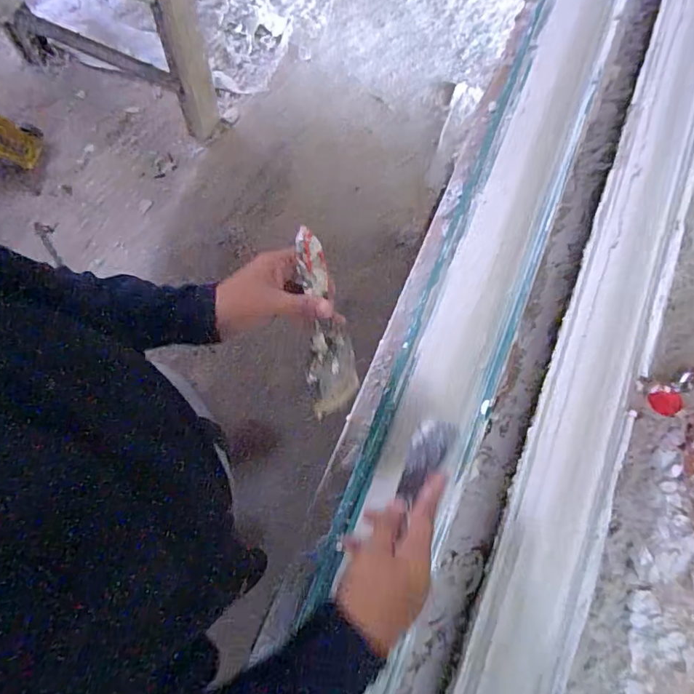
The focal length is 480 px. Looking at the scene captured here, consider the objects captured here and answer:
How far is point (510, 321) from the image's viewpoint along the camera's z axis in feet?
1.776

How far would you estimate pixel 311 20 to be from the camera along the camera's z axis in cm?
165.4

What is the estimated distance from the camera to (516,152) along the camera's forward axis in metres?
0.591

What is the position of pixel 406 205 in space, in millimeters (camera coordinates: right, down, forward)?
(182, -445, 1502)

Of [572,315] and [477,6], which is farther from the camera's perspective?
[477,6]

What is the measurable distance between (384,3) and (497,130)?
1460 mm

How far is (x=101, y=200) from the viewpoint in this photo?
1474mm

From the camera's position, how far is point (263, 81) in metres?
1.584

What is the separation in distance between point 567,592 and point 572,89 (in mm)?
574

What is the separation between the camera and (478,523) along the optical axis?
1.774 ft

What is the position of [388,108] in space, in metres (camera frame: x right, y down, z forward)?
(0.140, -0.818, 1.632)

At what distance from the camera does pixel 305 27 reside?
1.640 m

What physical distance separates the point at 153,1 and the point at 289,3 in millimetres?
823

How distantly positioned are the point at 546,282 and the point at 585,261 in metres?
0.050

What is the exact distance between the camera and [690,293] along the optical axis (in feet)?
2.045

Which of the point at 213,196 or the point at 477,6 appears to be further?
the point at 477,6

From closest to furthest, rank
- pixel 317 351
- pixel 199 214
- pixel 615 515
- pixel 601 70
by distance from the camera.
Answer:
pixel 317 351 < pixel 615 515 < pixel 601 70 < pixel 199 214

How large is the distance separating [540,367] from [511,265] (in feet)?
0.423

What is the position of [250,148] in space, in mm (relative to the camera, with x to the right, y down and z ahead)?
(-313, -644, 1526)

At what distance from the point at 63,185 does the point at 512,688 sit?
1.681 metres

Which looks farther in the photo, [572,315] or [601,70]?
[601,70]

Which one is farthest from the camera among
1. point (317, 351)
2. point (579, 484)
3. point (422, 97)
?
point (422, 97)

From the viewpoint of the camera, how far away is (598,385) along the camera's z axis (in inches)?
20.49
